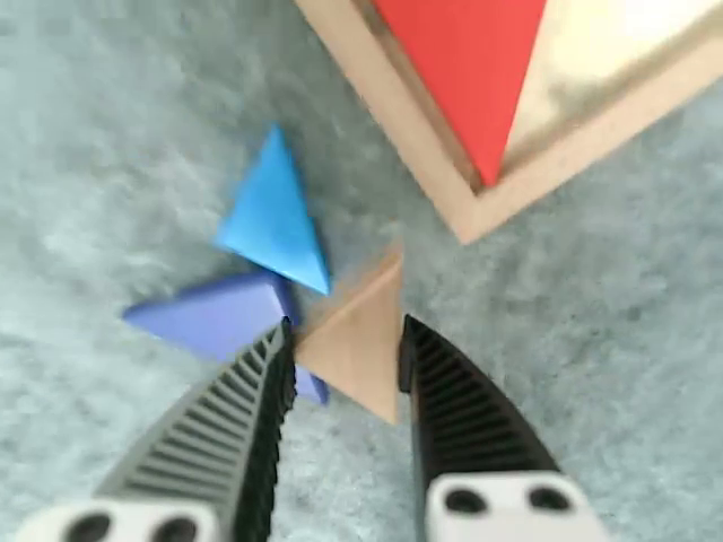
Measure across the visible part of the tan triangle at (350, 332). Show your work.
Physical size ≈ 2.3 cm
Opposite edges: (304, 330), (400, 335)
Apparent size = √((400 - 304)² + (335 - 330)²) = 96 px
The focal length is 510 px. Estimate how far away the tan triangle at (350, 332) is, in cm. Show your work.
Distance from the camera = focal length · physical size / apparent size = 510 · 2.3 / 96 = 12.2 cm
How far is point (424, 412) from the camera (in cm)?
9.6
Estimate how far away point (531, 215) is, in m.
0.138
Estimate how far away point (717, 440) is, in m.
0.184
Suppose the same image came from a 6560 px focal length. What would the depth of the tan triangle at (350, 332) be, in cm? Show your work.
Distance from the camera = focal length · physical size / apparent size = 6560 · 2.3 / 96 = 157.2 cm
